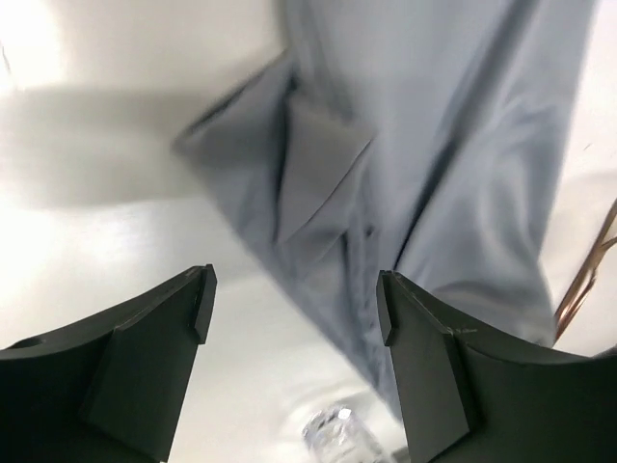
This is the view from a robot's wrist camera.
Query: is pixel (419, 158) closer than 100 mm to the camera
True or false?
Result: False.
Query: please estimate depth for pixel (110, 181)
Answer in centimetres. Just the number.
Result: 15.4
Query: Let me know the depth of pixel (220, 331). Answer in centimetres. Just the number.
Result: 21.8
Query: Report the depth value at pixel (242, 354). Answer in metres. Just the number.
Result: 0.237
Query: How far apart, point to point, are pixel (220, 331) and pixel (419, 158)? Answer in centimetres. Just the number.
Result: 15.3
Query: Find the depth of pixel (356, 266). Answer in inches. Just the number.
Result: 9.2
